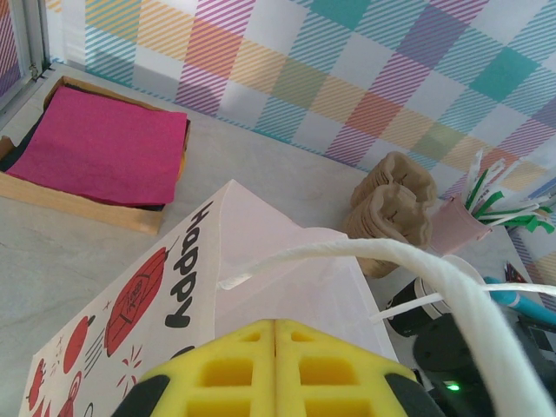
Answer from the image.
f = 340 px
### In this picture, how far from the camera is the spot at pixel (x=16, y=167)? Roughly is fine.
42 cm

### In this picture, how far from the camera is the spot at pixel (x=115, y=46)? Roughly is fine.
62 cm

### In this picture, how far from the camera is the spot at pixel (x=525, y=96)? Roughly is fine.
68 cm

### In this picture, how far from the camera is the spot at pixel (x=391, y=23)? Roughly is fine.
58 cm

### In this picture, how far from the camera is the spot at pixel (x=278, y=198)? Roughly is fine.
64 cm

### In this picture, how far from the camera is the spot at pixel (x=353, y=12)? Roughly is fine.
57 cm

